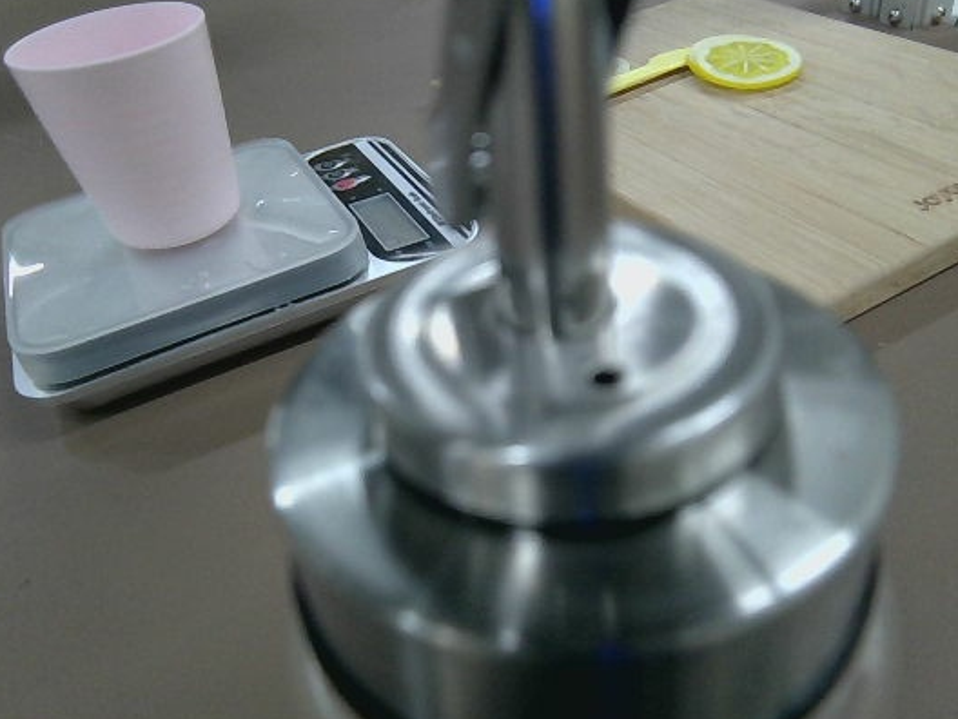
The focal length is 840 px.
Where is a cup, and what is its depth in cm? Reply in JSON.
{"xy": [120, 80], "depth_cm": 30.5}
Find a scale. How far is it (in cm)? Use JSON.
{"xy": [107, 320], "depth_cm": 33.0}
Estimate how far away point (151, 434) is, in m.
0.33
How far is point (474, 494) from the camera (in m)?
0.14
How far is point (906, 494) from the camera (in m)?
0.26
